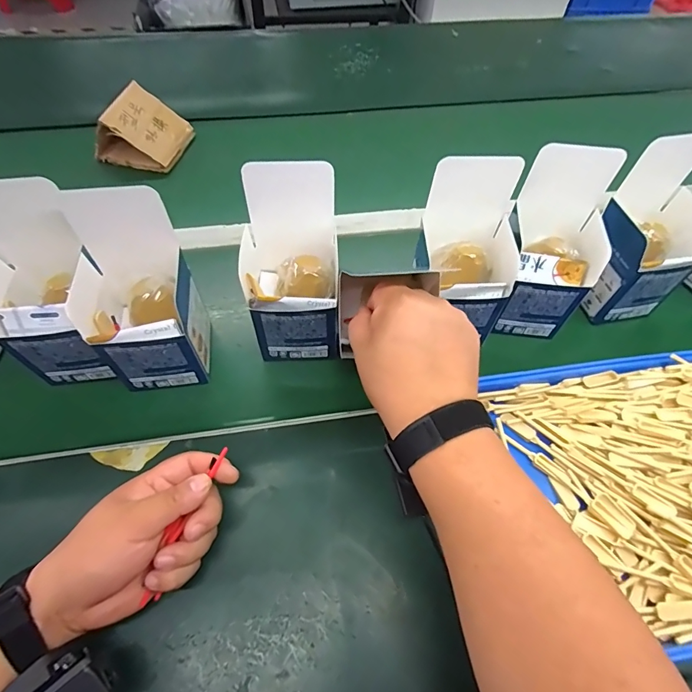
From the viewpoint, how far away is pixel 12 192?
0.327 meters

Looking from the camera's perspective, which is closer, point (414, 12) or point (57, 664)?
point (57, 664)

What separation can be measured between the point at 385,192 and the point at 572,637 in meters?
0.742

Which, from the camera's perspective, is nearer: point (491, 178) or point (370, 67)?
point (491, 178)

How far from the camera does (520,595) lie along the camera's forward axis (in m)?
0.221

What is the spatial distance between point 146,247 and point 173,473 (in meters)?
0.203

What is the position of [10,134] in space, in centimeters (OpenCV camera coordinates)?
(-50.6, -31.8, 63.1)

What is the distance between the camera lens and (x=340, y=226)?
0.571 m

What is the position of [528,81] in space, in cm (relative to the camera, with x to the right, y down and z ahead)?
(35.0, -50.8, 80.4)

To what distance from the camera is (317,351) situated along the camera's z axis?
449mm

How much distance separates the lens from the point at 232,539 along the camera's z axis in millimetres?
366

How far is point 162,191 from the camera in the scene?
641mm

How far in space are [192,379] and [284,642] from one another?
0.822 feet

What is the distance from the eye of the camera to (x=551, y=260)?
1.397 feet

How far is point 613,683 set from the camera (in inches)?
7.58

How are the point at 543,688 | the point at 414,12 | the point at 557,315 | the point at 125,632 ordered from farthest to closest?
1. the point at 414,12
2. the point at 557,315
3. the point at 125,632
4. the point at 543,688

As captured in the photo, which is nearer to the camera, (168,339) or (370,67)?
(168,339)

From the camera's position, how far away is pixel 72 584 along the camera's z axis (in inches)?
10.92

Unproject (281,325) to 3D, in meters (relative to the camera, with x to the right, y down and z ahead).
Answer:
(-0.063, -0.020, 0.407)

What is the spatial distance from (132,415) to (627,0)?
2.503 meters

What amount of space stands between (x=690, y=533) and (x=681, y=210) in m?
0.335

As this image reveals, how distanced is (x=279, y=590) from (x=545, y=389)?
1.015ft

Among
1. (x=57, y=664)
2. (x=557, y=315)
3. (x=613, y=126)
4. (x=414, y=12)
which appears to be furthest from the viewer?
(x=414, y=12)
